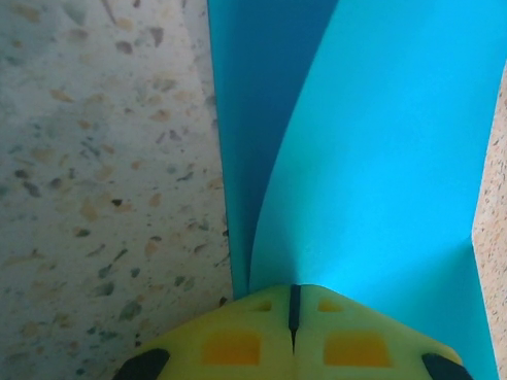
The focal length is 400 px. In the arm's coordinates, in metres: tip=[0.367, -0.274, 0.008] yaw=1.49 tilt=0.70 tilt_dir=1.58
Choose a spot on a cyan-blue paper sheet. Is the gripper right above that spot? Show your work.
Cyan-blue paper sheet: at (358, 62)
Going straight down, the gripper lands at: (289, 302)
Gap right in the picture: about 0.017 m
Gap up in the picture: about 0.055 m
Picture right, in the arm's axes = (cos(yaw), sin(yaw)) = (cos(1.49), sin(1.49)) = (0.081, 0.997)
Picture up, in the arm's axes = (-sin(yaw), cos(yaw)) = (-0.997, 0.081)
Move = gap right * picture right + gap up * picture up = 0.017 * (0.081, 0.997) + 0.055 * (-0.997, 0.081) = (-0.053, 0.021) m
Target = tip + move = (0.367, -0.274) + (-0.053, 0.021) = (0.314, -0.253) m
Distance to move = sqrt((-0.053)^2 + 0.021^2) = 0.057 m
Lined up (within 0.02 m)? 0.057 >= 0.02, so no
